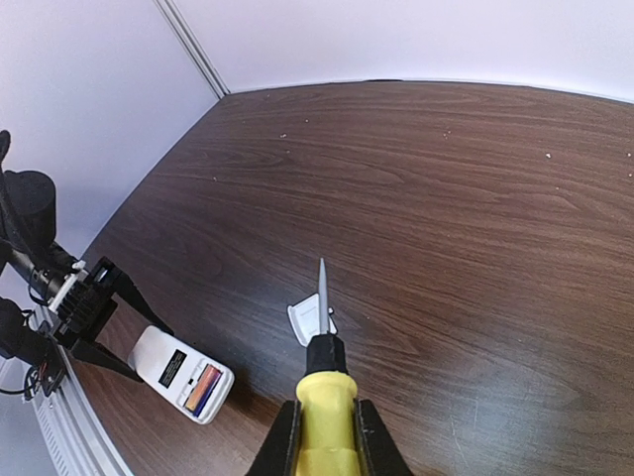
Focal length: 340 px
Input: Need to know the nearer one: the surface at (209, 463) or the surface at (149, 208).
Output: The surface at (209, 463), by the look of it.
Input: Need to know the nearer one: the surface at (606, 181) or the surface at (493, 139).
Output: The surface at (606, 181), by the look of it.
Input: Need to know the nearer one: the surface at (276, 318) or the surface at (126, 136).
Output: The surface at (276, 318), by the look of it.
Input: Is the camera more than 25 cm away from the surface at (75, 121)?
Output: yes
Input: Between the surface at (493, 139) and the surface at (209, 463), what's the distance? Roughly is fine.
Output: I get 48 cm.
